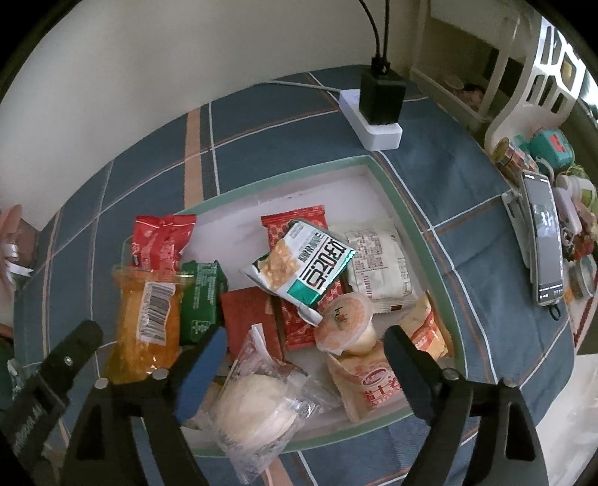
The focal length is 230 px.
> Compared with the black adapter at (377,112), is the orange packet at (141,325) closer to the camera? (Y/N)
Y
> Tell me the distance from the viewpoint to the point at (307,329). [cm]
17.3 centimetres
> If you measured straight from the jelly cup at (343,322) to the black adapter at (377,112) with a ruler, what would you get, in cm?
22.5 centimetres
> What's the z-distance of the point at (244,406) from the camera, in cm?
11.8 centimetres
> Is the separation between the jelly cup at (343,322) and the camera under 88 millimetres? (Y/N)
N
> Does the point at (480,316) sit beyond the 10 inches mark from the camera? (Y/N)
N
